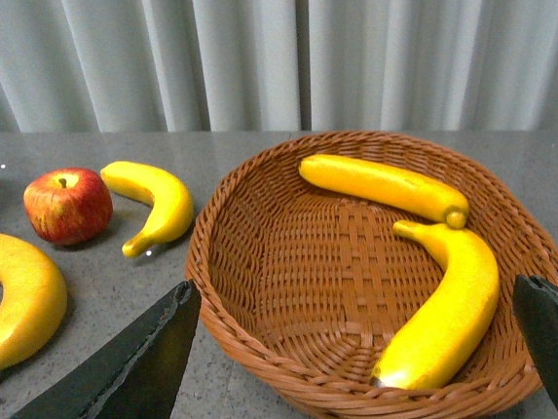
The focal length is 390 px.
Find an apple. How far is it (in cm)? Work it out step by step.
Location: (67, 206)
Endpoints: (57, 170), (81, 243)
Apparent size = √((81 − 57)² + (243 − 170)²) = 77 px
Actual size ≈ 7.4 cm
Depth = focal length × actual size ÷ apparent size = 390 × 7.4 ÷ 77 = 37.5 cm
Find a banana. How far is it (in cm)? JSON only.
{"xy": [151, 196], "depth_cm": 41.9}
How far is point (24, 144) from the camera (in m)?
0.633
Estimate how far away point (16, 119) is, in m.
0.680
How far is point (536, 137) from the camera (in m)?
0.631
